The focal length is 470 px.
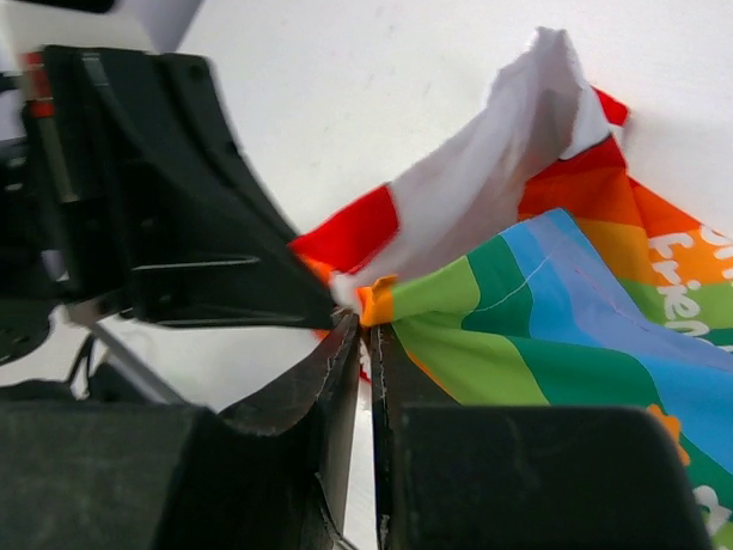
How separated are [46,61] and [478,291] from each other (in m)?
0.157

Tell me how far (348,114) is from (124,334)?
34.7 cm

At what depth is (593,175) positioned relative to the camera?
30.4 cm

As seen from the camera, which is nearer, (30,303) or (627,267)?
(30,303)

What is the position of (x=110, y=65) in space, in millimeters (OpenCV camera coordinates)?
(-82, -67, 151)

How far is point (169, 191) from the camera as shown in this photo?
16.0 cm

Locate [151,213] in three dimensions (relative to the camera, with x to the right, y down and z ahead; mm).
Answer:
(-76, -22, 167)

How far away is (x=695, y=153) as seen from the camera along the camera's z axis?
1.038 ft

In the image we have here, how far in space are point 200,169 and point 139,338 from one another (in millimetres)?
426

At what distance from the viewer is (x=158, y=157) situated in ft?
0.495

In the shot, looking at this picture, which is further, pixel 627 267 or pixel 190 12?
pixel 190 12

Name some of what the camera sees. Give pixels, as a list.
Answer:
- rainbow panel (551, 307)

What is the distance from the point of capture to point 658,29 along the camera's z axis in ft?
1.122

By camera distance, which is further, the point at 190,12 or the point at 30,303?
the point at 190,12

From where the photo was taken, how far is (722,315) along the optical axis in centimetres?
27.8

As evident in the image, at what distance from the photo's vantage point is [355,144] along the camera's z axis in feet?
1.468

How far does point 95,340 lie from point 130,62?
0.471 meters

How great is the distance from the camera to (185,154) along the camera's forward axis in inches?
6.24
